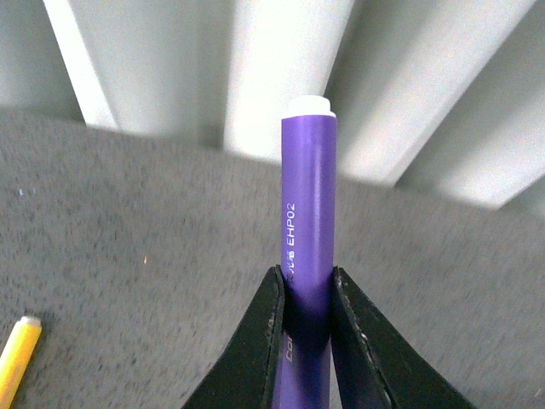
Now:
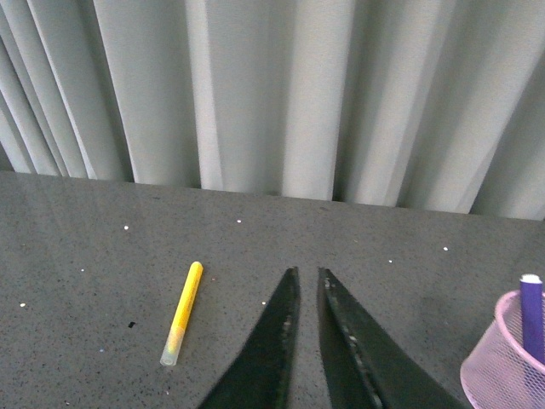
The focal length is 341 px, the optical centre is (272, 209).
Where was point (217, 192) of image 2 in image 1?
[107, 133]
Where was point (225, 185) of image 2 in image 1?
[120, 122]
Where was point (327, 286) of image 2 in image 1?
on the gripper
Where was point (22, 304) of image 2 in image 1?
out of view
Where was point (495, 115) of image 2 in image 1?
out of view
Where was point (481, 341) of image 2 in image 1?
out of view
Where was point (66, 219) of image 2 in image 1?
out of view
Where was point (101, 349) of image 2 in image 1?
out of view
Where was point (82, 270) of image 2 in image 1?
out of view
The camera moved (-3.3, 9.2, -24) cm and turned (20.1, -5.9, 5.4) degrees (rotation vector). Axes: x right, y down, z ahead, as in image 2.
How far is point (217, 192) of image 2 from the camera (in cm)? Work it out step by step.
Match in image 1: (107, 133)
Lens distortion: small
Without the rotation = (107, 133) rotated by (-20.1, 5.9, -5.4) degrees = (149, 268)
Parallax in y = 268 - 192 = 76 px
Pixels from centre = 268 - 209 = 59 px
Depth = (focal length * move down - pixels from centre * move ahead) / parallax = (341 * 9.2 - 59 * (-24)) / 76 = (3137.2 - (-1416)) / 76 = 4553.2 / 76 = 59.9 cm
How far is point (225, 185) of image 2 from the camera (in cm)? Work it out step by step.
Match in image 1: (120, 122)
Lens distortion: small
Without the rotation = (120, 122) rotated by (-20.1, 5.9, -5.4) degrees = (162, 257)
Parallax in y = 257 - 185 = 72 px
Pixels from centre = 257 - 209 = 48 px
Depth = (focal length * move down - pixels from centre * move ahead) / parallax = (341 * 9.2 - 48 * (-24)) / 72 = (3137.2 - (-1152)) / 72 = 4289.2 / 72 = 59.6 cm
